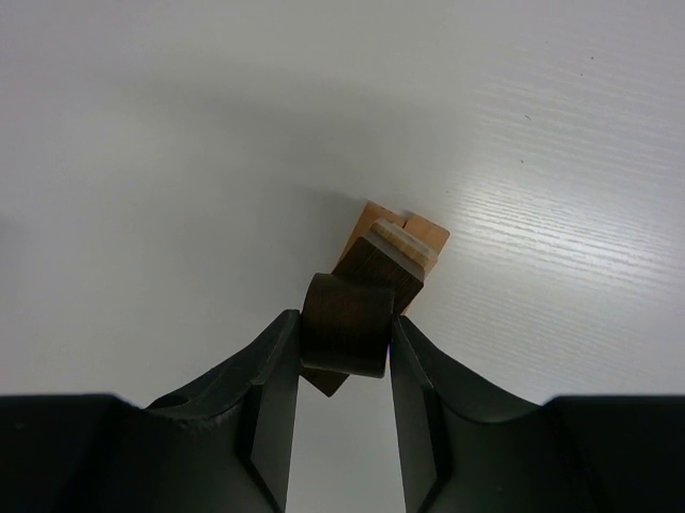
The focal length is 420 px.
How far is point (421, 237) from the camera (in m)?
0.237
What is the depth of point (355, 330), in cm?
13.9
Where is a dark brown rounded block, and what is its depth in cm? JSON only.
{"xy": [346, 314], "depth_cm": 14.0}
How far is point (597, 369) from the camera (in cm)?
24.4
